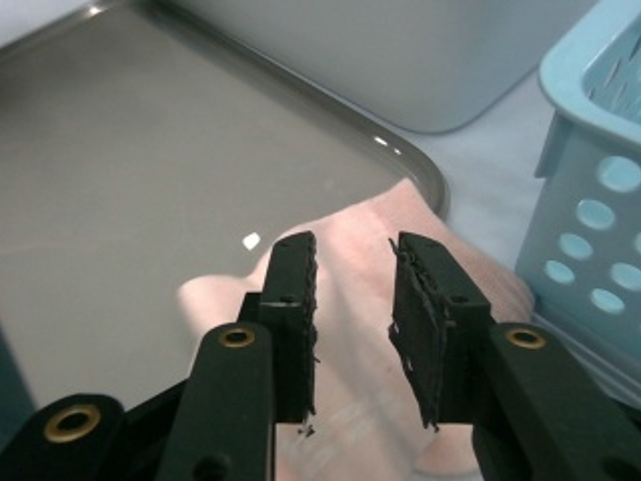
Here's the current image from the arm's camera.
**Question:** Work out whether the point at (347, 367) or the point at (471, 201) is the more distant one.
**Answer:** The point at (471, 201).

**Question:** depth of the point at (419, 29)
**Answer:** Roughly 162mm.

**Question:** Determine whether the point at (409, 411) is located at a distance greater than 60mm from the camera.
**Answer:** Yes.

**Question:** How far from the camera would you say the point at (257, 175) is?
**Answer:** Roughly 206mm.

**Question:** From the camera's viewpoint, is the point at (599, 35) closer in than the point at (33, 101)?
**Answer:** Yes.

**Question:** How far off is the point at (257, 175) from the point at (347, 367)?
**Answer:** Roughly 108mm.

